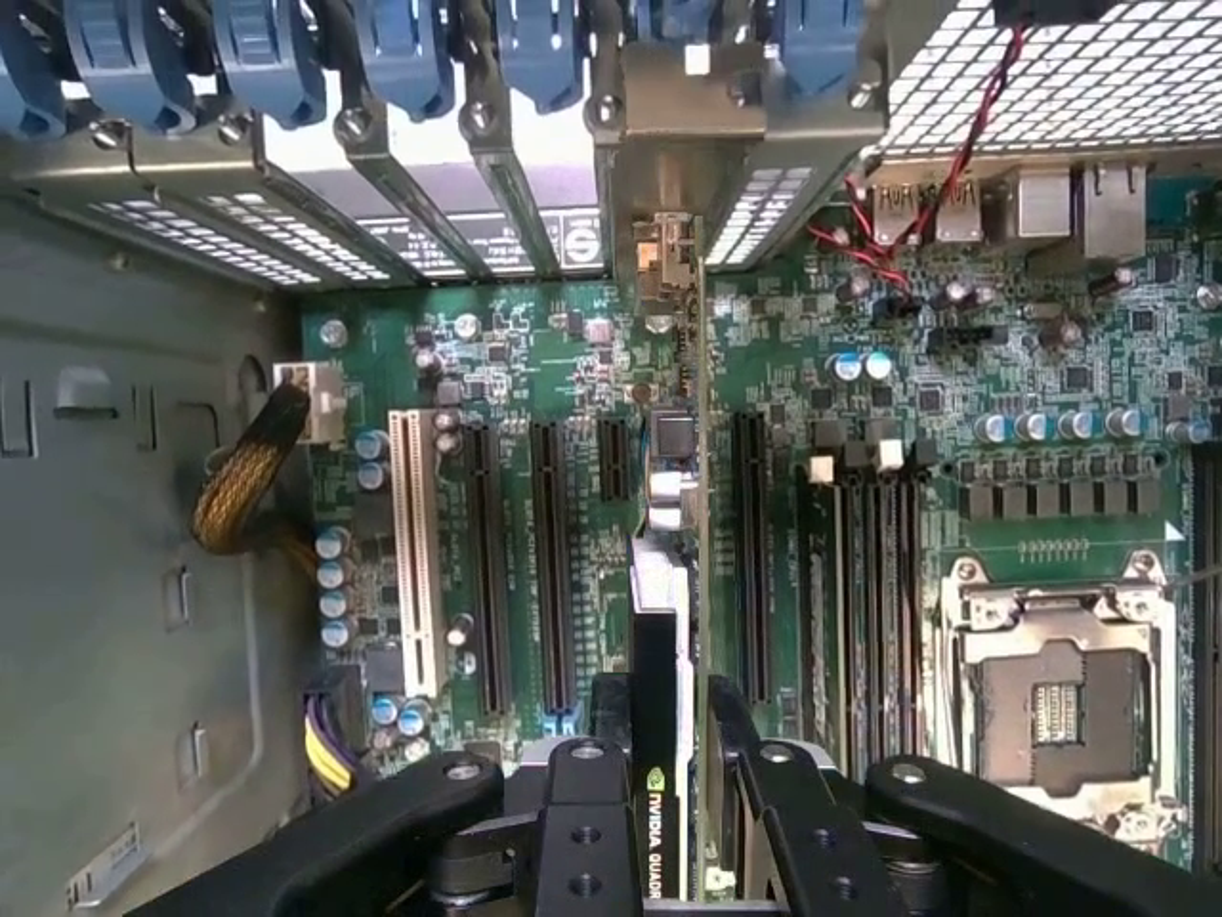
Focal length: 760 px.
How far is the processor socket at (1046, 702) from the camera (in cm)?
24.3
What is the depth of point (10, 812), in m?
0.127
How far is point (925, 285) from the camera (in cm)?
22.6
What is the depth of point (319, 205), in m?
0.146
